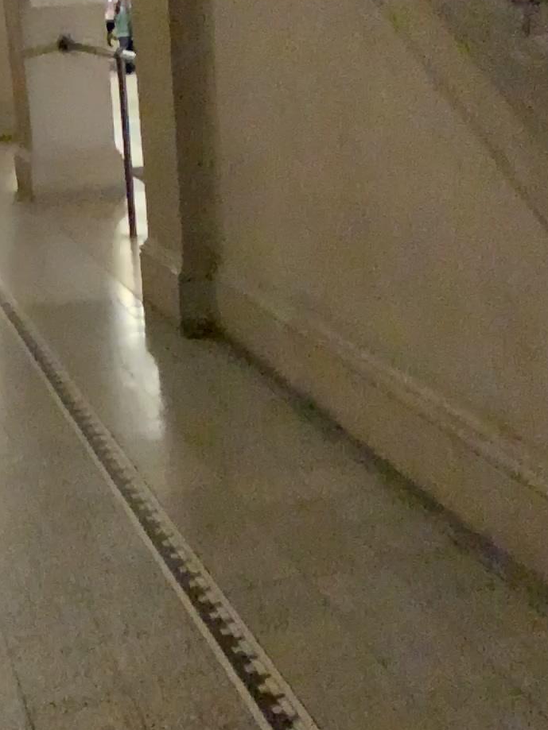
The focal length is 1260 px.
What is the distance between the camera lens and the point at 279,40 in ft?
12.9

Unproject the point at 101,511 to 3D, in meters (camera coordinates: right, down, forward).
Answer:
(-0.46, 0.39, 3.35)

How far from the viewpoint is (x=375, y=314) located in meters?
3.51

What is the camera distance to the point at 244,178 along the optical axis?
447 cm

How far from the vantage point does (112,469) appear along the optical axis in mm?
3625

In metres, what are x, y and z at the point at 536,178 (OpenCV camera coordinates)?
(0.54, -0.38, 2.65)

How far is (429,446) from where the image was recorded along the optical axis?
3271 millimetres

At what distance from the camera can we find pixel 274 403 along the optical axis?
414 centimetres

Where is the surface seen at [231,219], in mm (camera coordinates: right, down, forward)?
(-154, -531, 4643)

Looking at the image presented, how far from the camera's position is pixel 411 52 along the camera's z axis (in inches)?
121

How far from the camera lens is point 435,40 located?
2952mm

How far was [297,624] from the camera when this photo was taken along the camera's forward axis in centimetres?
272
